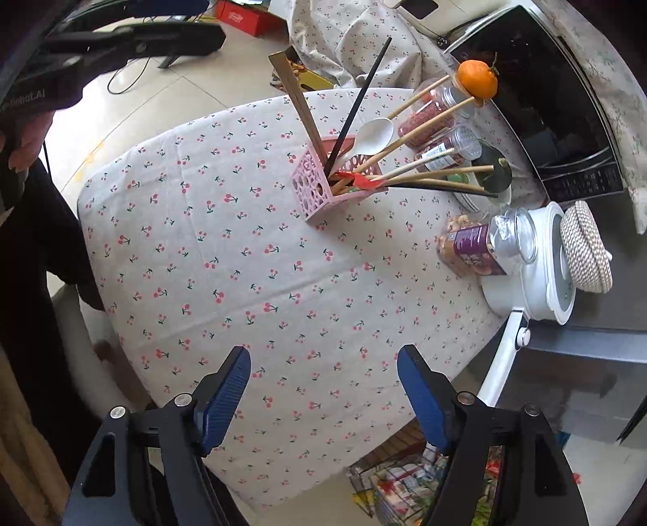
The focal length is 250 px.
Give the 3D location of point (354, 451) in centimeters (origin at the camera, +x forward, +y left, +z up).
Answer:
(34.2, -4.7, -27.5)

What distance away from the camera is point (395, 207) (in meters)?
0.379

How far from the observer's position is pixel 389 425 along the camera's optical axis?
1.202 feet

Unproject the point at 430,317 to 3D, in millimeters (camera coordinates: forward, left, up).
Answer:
(402, -182, -57)

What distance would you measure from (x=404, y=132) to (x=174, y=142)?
379 mm

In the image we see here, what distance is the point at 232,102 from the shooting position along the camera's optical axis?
22.56 inches

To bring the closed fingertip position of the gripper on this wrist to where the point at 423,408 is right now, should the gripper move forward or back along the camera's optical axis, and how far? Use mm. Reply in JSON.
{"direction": "back", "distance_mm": 47}

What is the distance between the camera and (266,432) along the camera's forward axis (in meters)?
0.294

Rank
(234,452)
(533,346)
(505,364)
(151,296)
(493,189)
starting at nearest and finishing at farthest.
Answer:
(151,296) → (234,452) → (505,364) → (493,189) → (533,346)

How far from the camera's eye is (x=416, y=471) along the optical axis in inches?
16.49

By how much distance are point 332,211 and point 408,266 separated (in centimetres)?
15.9

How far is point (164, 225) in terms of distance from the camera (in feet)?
0.851

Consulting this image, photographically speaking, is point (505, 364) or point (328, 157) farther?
point (505, 364)

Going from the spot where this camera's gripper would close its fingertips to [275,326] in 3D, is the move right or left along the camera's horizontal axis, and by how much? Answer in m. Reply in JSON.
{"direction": "left", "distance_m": 0.065}

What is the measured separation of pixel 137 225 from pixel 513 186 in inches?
32.37

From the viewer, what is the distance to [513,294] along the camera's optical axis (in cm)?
36.3

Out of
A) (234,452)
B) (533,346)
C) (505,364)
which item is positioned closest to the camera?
(234,452)

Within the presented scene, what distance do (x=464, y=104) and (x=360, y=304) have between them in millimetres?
295

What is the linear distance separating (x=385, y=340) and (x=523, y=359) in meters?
0.489

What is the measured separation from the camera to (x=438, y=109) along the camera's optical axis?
28.6 centimetres

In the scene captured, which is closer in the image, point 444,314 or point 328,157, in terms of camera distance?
point 328,157

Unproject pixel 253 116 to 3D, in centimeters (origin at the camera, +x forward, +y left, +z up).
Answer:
(30.0, 10.8, 25.0)

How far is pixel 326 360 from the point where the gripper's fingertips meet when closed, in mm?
216

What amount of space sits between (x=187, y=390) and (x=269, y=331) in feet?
0.450

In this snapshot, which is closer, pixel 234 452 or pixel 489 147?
pixel 234 452

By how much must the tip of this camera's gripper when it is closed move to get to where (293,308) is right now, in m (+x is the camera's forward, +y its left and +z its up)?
(0.191, 0.042, 0.006)

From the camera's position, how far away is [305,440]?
0.314 meters
